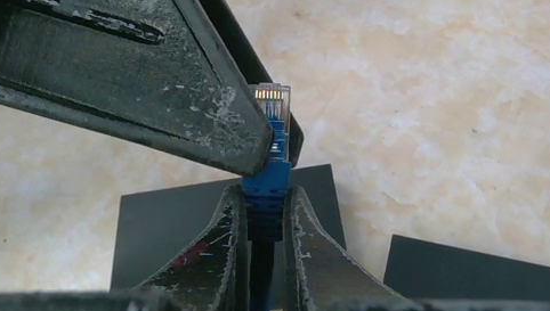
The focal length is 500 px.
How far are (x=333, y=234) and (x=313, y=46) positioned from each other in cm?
21.0

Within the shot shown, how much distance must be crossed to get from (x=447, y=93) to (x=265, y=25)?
0.20 meters

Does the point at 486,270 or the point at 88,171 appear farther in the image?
the point at 88,171

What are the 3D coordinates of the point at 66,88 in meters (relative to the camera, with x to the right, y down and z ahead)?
(-0.047, -0.015, 0.111)

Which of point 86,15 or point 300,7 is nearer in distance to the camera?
point 86,15

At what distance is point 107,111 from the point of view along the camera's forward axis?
0.363ft

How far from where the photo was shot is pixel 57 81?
11.1 centimetres

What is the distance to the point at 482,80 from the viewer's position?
417mm

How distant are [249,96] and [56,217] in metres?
0.34

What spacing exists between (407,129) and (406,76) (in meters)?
0.06

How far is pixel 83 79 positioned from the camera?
111 millimetres

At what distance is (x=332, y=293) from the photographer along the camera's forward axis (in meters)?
0.07

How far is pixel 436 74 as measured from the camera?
1.405 ft

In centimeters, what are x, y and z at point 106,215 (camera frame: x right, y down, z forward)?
(-13.3, 4.7, 39.4)

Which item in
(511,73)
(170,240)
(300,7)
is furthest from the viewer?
(300,7)

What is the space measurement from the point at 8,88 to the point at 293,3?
0.44 metres

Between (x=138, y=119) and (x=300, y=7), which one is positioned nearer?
(x=138, y=119)

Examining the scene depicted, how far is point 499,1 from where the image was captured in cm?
46.9

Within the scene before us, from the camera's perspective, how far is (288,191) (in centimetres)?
13.4

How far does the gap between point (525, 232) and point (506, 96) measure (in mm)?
125

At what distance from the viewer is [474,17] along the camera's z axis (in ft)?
1.52

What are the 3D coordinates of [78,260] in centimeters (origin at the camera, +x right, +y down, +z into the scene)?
(-14.7, 7.8, 37.5)

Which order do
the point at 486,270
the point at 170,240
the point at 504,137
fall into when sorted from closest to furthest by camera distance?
the point at 486,270 → the point at 170,240 → the point at 504,137
